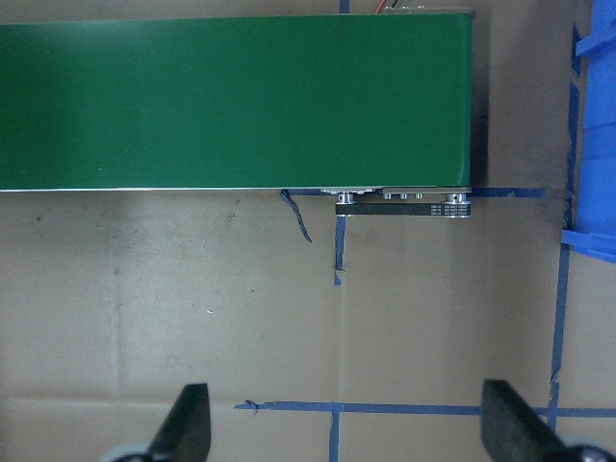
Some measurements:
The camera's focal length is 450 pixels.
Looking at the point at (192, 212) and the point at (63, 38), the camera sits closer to the point at (63, 38).
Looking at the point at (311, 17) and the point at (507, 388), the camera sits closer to the point at (507, 388).
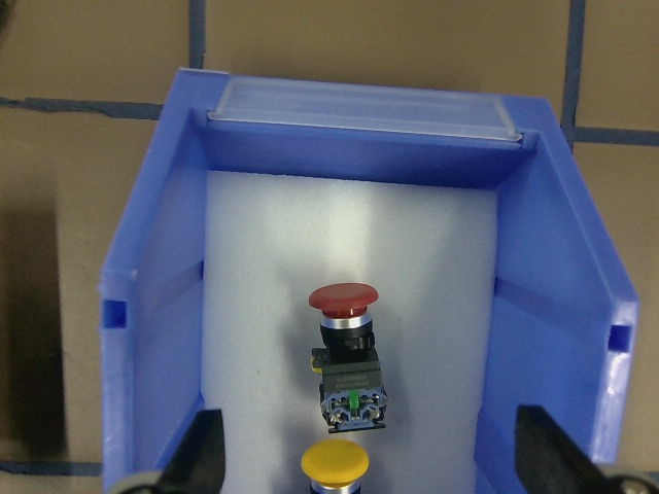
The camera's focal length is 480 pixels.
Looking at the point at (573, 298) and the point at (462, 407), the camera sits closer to the point at (573, 298).
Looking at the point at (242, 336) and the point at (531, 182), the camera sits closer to the point at (531, 182).
